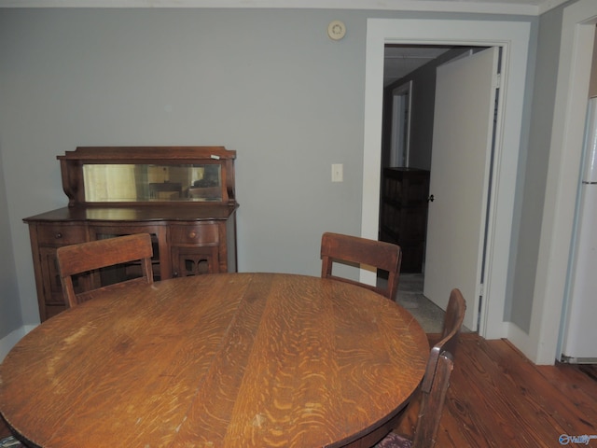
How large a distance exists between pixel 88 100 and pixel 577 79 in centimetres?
288

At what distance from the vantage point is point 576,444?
1842 millimetres

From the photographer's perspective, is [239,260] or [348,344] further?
[239,260]

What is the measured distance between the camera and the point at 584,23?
2178 millimetres

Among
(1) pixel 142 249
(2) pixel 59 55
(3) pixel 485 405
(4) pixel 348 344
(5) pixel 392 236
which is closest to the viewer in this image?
(4) pixel 348 344

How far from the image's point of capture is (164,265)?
7.62 feet

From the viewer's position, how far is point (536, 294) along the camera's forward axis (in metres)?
2.53

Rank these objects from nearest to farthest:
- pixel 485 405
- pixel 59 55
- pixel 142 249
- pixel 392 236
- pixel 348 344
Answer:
pixel 348 344 → pixel 142 249 → pixel 485 405 → pixel 59 55 → pixel 392 236

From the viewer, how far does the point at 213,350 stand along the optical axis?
1.10 meters

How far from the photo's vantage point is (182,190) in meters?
2.69

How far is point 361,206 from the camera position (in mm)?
2732

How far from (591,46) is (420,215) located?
2.35 metres

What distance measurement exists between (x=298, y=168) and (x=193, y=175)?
0.68 meters

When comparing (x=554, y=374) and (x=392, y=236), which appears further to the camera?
(x=392, y=236)

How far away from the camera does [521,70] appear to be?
2578 mm

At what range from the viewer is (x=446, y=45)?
263 cm

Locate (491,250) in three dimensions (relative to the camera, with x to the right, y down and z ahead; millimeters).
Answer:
(1311, 181, 2787)

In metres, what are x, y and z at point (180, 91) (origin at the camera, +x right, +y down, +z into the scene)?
(-0.75, -0.84, 2.59)

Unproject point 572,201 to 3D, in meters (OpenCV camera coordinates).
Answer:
(1.57, -0.13, 2.34)

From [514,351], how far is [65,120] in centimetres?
327

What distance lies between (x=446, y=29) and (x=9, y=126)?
2.80 metres

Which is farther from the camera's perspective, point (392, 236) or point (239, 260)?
point (392, 236)

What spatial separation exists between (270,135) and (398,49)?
2192mm
